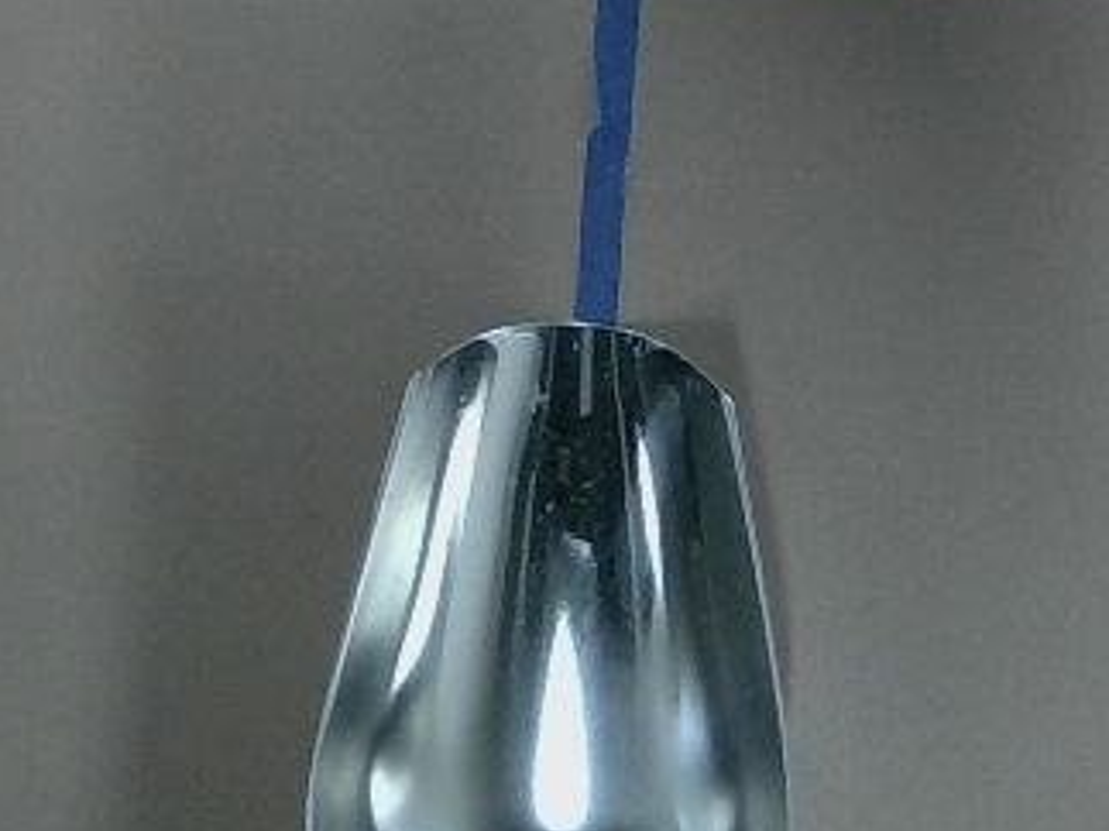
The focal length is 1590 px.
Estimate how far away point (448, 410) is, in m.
0.350
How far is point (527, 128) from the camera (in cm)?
36.6
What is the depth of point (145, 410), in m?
0.373
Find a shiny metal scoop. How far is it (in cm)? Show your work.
Location: (551, 709)
Endpoints: (334, 669), (774, 669)
Size in the image = 774 - 334 = 440 px
Physical size ≈ 9.4 cm
Distance from the camera = focal length · physical size / size in the image = 1590 · 9.4 / 440 = 34.0 cm
